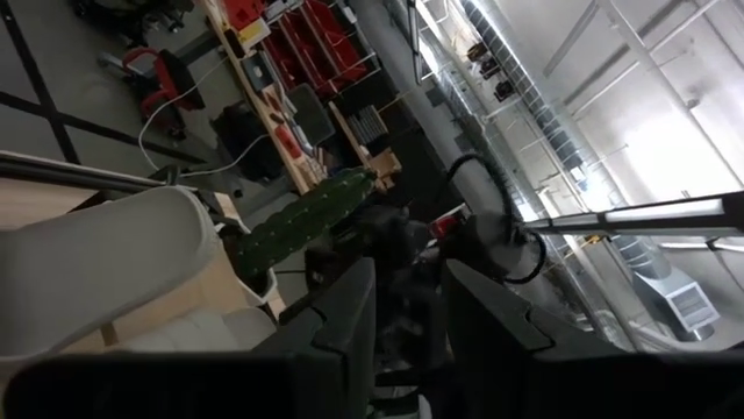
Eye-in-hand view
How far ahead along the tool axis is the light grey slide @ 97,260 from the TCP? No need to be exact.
That'd be 13 centimeters.
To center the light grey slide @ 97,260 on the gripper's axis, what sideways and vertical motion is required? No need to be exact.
Move the gripper 20 centimeters left and 6 centimeters down.
